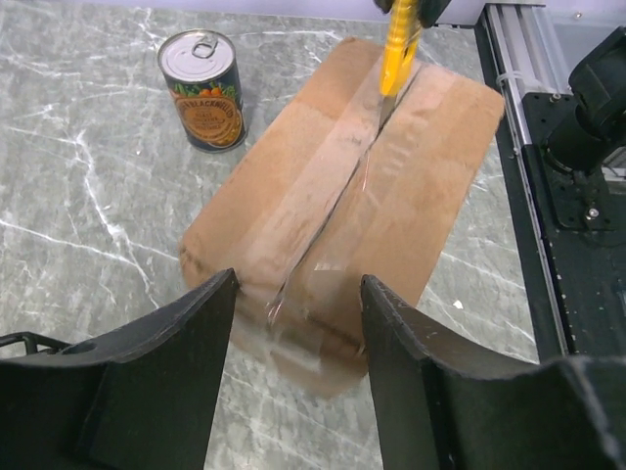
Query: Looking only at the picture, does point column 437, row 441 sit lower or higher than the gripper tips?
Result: lower
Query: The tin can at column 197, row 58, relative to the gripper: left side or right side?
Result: left
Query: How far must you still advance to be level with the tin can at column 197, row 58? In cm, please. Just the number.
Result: 28.9
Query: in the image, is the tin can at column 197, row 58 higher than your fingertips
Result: yes
